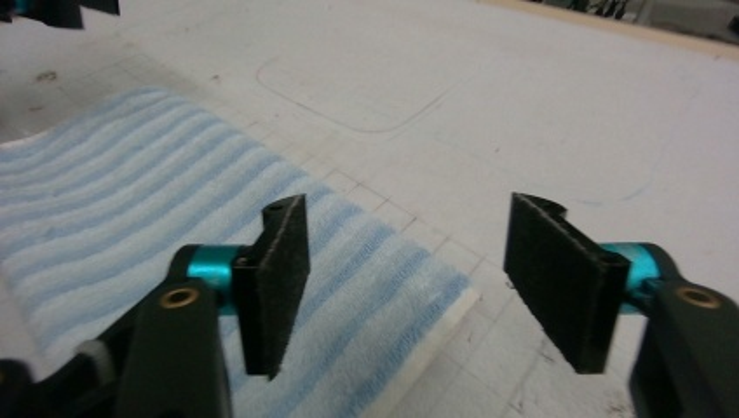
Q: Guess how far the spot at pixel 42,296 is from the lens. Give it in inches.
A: Approximately 6.8 inches.
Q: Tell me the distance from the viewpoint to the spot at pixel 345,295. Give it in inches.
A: Approximately 6.5 inches.
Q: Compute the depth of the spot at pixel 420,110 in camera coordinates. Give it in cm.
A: Approximately 25.5 centimeters.
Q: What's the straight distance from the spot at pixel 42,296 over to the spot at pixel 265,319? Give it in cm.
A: Approximately 16.6 centimeters.
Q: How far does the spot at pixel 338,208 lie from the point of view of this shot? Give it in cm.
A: Approximately 19.8 centimeters.
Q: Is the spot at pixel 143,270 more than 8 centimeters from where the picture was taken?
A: Yes.
